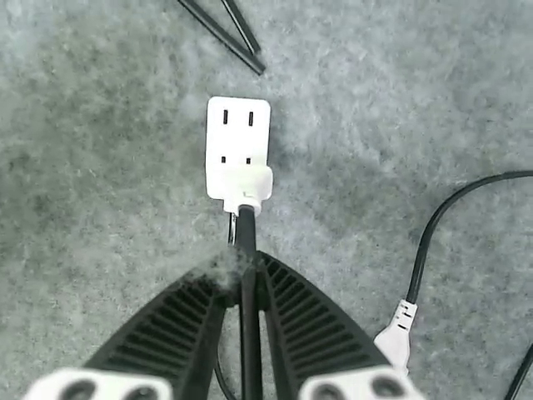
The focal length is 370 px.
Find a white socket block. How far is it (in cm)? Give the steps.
Location: (239, 149)
Endpoints: (206, 147), (267, 150)
Size in the image = sqrt((267 - 206)**2 + (150 - 147)**2) = 61 px
Actual size ~ 2.9 cm
Distance = focal length * actual size / size in the image = 370 * 2.9 / 61 = 17.6 cm
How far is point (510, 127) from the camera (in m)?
0.21
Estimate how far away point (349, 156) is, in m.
0.20
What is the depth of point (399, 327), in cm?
21.0
